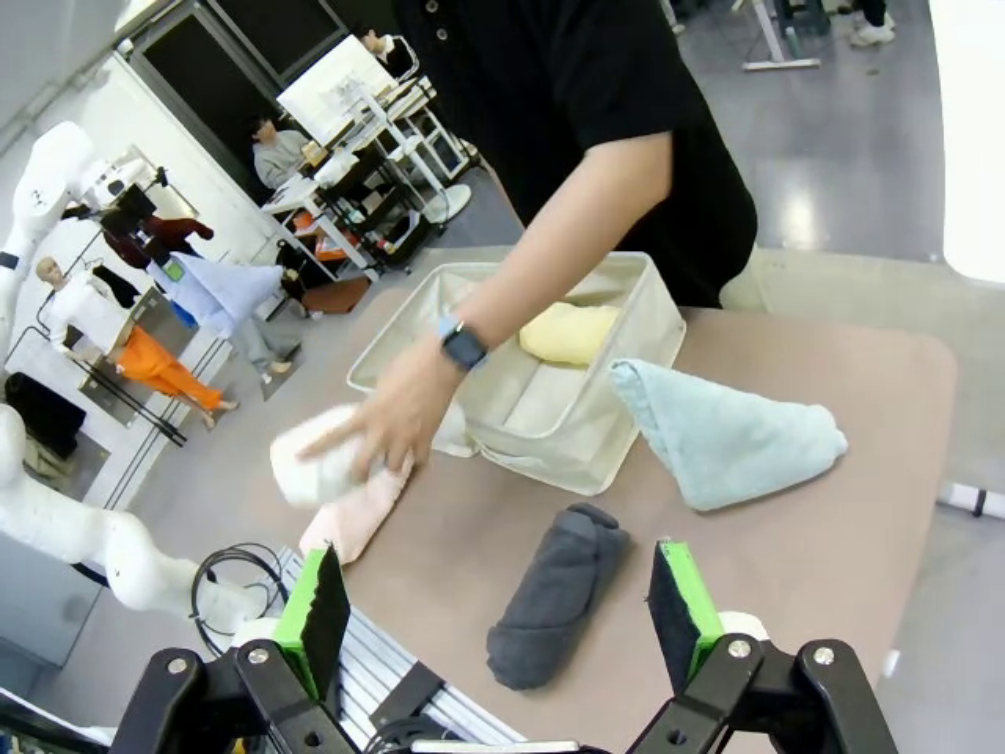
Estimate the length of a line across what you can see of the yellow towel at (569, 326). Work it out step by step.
True size: about 8.1 cm
Opposite edges: (566, 363), (571, 305)
Size in pixels = sqrt((571 - 566)^2 + (363 - 305)^2) = 58 px
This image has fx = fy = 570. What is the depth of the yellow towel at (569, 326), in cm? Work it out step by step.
Depth = focal length * true size / size in pixels = 570 * 8.1 / 58 = 79.6 cm
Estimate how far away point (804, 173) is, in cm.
208.4
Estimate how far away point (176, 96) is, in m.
3.374
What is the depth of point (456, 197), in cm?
353.9
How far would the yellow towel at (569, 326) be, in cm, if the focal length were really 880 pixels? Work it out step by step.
Depth = focal length * true size / size in pixels = 880 * 8.1 / 58 = 122.9 cm
